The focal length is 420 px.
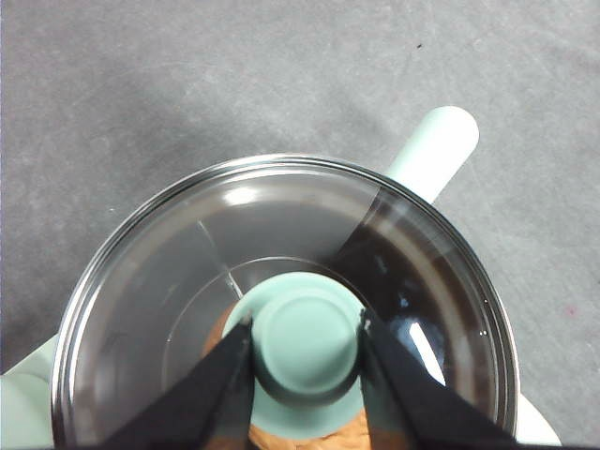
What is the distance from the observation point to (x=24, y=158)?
324 millimetres

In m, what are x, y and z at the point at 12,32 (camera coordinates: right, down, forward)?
(-0.251, -0.165, 0.361)

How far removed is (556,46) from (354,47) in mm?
196

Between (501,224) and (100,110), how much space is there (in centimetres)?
33.1

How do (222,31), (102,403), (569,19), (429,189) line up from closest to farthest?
(102,403)
(429,189)
(222,31)
(569,19)

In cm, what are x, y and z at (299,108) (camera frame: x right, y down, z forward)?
(-0.6, -9.9, 35.9)

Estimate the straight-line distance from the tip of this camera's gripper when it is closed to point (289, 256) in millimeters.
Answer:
61

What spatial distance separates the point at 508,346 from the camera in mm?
157

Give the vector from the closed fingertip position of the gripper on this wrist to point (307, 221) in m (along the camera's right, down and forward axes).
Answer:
(-0.001, -0.031, 0.054)

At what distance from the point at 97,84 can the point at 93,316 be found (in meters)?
0.266

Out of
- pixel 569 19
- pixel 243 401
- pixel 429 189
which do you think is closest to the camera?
pixel 243 401

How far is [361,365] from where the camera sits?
111 millimetres

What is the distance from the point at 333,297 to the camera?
114 millimetres

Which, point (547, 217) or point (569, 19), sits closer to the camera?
point (547, 217)

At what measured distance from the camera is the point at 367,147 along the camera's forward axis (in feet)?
1.155

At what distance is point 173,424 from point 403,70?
0.370m

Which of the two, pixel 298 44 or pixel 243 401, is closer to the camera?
pixel 243 401

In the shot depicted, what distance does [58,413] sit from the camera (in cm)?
13.8

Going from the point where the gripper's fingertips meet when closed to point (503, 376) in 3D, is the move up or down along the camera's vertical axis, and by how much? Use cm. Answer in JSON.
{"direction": "down", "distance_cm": 2.5}

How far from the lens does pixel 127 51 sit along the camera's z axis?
14.30 inches

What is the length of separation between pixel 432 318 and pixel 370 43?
299 mm

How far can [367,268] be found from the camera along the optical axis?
0.590 ft

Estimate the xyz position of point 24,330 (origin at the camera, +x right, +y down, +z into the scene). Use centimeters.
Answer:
(-18.7, 7.0, 28.3)

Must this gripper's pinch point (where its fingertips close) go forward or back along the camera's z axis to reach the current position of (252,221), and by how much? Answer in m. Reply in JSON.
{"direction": "forward", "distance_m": 0.051}

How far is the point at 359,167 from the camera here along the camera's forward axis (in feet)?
0.570

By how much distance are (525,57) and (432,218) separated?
0.314 meters

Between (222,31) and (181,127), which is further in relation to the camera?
(222,31)
